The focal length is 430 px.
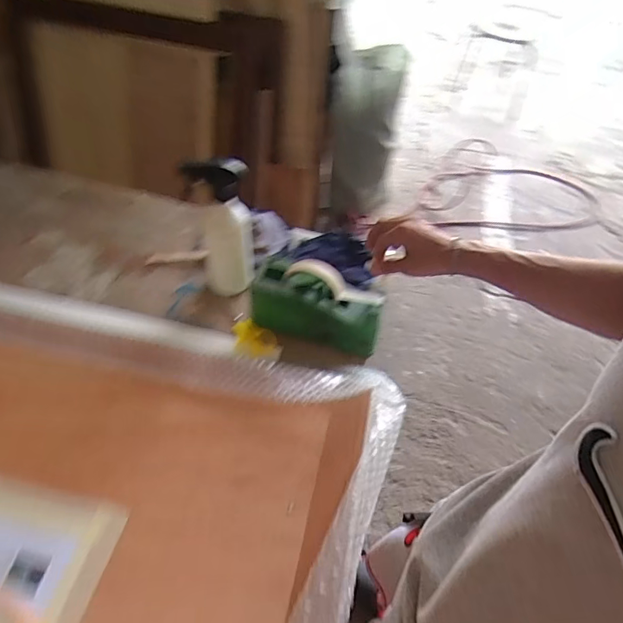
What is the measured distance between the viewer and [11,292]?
2.300ft

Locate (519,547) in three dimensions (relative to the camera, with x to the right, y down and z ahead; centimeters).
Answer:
(11.8, 13.3, 24.6)

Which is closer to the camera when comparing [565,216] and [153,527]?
[153,527]

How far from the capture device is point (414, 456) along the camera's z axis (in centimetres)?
141.4

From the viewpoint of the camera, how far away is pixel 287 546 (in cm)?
48.0

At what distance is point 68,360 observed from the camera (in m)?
0.606

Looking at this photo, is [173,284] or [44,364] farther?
[173,284]

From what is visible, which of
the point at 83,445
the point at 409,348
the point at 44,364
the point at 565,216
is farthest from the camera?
the point at 565,216

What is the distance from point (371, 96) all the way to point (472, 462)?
4.605 ft

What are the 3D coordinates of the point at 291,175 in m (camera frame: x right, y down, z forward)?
(-0.085, -0.591, 1.861)

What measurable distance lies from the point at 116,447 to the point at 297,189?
164.2cm

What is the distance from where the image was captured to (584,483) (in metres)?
0.214

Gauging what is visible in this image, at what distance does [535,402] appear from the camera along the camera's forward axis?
1548 millimetres

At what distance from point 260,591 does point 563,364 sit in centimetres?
157.5

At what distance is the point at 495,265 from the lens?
0.510m

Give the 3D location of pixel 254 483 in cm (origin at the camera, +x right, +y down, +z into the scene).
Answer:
(-6.7, 20.4, 51.9)

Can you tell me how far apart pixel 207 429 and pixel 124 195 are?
57.2 cm

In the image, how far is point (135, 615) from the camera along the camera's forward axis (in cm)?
43.1

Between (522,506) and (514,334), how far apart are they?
165.1 centimetres

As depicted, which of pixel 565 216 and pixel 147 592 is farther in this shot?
pixel 565 216

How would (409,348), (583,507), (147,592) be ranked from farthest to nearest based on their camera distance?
1. (409,348)
2. (147,592)
3. (583,507)

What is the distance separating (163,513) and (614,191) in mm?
2774

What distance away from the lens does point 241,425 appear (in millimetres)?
555
